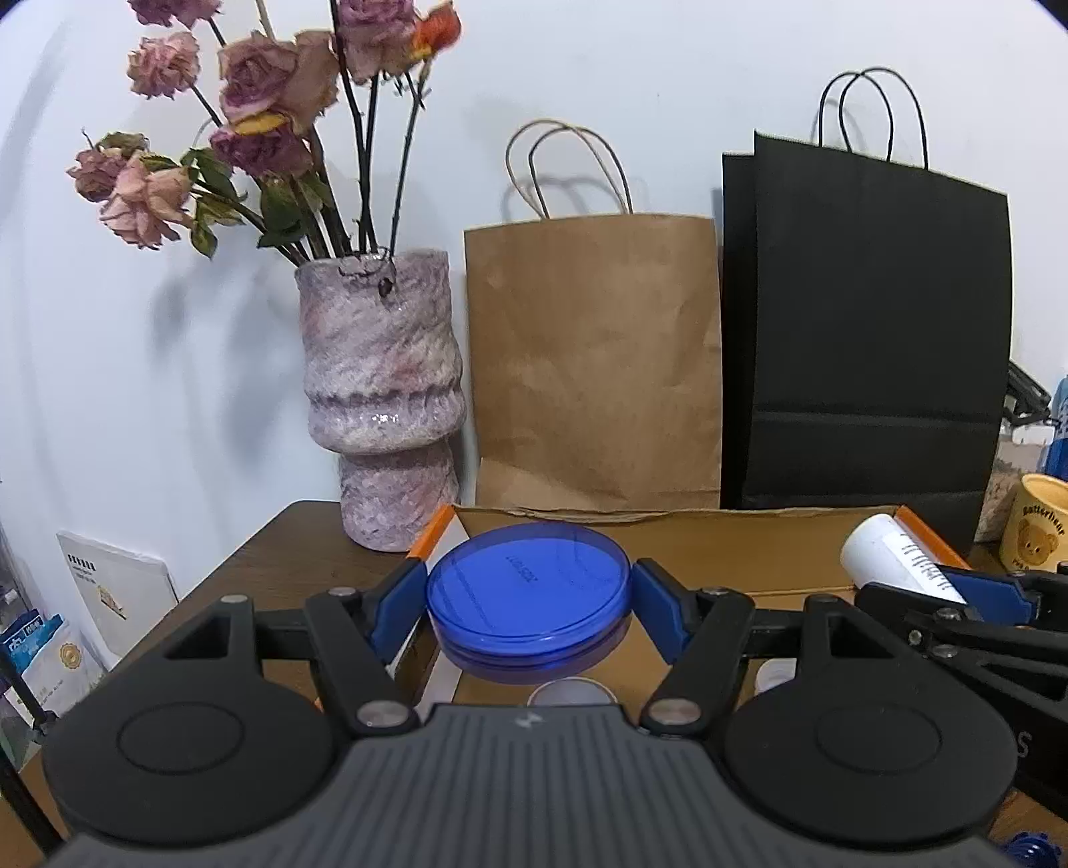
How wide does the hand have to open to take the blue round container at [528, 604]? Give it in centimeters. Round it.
6
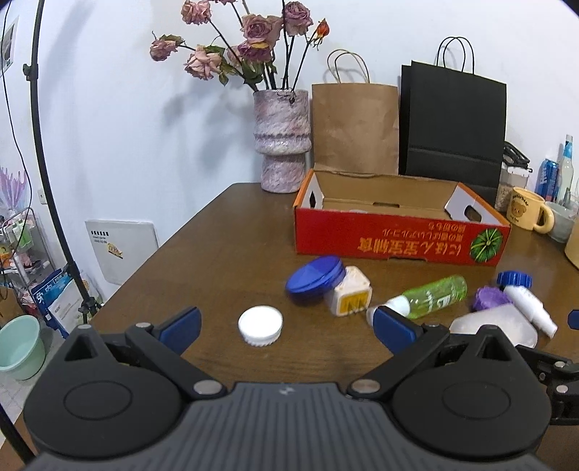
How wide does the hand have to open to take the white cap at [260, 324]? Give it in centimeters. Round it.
4
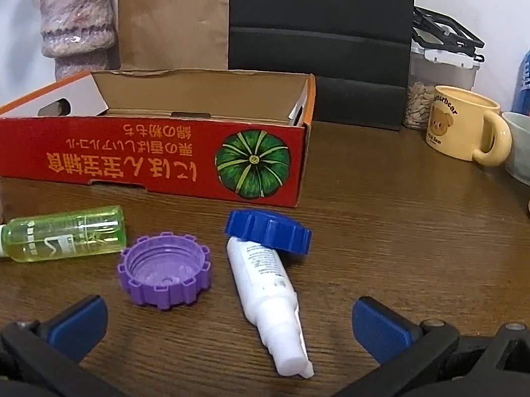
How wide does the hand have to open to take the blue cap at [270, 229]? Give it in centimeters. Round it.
2
